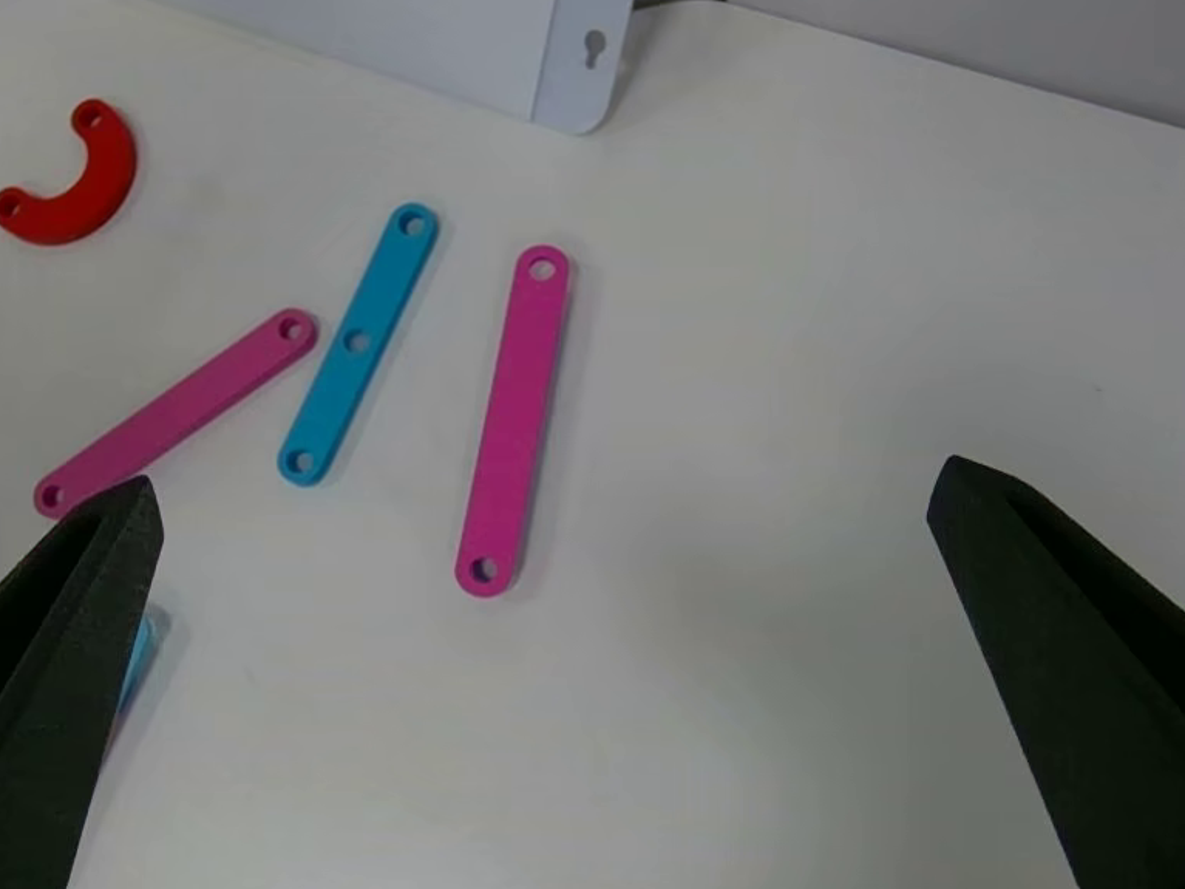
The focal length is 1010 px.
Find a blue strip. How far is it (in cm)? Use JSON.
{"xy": [404, 246], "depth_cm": 38.8}
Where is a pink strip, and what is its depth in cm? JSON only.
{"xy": [541, 285], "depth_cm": 37.2}
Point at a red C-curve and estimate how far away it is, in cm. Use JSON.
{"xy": [61, 220], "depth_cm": 41.8}
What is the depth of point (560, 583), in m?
0.36
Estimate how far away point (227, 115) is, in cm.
42.4
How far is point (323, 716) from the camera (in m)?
0.36
